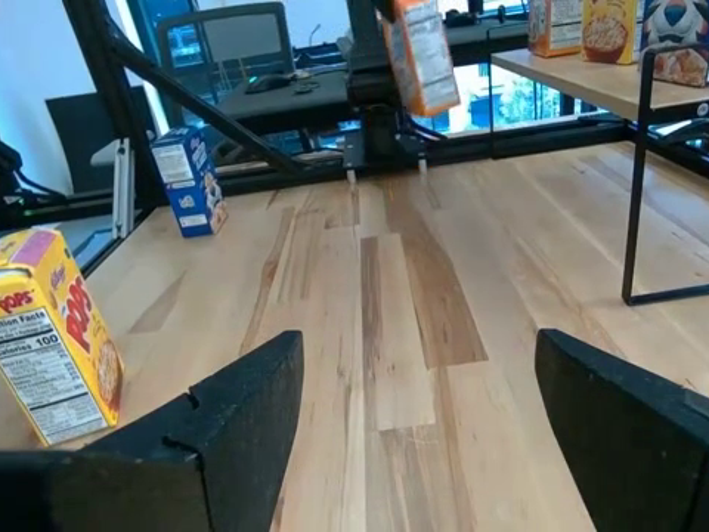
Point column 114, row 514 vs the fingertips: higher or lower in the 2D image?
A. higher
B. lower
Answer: B. lower
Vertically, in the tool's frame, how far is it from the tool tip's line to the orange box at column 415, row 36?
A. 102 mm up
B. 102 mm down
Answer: A. 102 mm up
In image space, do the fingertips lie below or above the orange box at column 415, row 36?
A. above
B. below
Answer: B. below
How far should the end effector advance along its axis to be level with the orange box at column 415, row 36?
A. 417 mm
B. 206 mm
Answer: A. 417 mm
